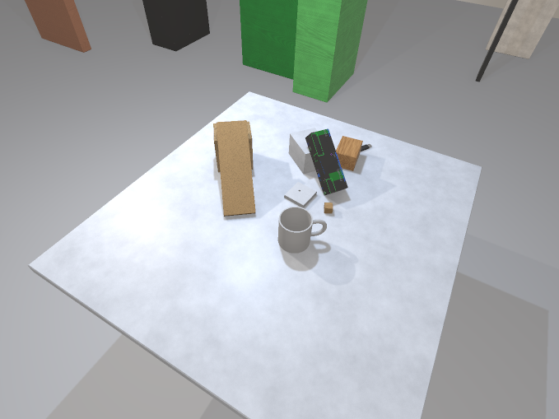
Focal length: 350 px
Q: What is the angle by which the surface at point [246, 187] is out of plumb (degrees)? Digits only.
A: 57
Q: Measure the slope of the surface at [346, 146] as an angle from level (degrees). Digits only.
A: 0
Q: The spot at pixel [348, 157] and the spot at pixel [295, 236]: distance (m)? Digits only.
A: 0.34
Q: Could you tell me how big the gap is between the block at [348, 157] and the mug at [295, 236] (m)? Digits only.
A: 0.26
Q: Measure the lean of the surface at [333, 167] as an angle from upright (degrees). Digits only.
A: 53
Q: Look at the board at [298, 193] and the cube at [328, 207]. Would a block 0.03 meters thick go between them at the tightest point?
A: Yes
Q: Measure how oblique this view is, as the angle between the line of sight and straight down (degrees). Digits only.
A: 42
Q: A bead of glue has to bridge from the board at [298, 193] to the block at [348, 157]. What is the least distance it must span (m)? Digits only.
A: 0.13
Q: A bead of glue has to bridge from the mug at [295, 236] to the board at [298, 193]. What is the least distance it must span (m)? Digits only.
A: 0.07
